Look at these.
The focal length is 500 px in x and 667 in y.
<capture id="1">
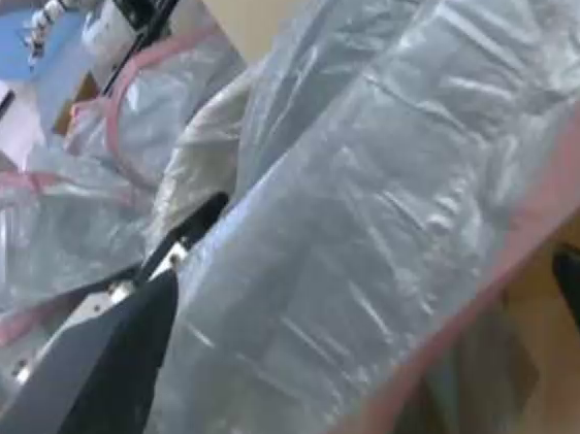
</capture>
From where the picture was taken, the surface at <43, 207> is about 78.1 centimetres away.
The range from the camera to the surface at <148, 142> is 70.3 centimetres.
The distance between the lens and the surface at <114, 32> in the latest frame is 230.5 centimetres.
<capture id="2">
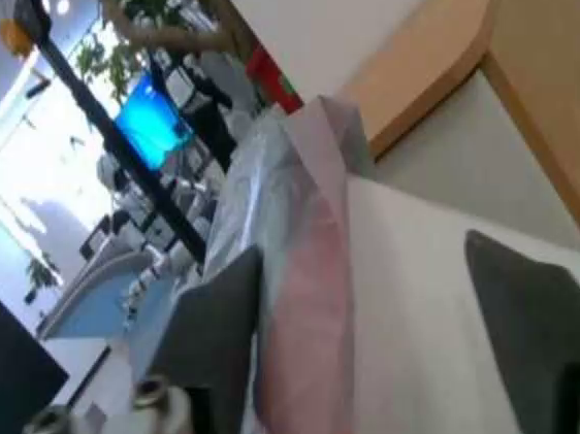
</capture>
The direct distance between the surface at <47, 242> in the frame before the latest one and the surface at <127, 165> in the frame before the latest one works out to 15.6 centimetres.
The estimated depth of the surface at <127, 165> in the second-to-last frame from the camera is 72.9 centimetres.
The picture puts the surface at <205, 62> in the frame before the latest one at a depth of 71.6 centimetres.
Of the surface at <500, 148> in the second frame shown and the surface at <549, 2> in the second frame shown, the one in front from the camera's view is the surface at <500, 148> in the second frame shown.
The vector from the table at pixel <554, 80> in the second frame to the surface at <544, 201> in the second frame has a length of 9.8 centimetres.
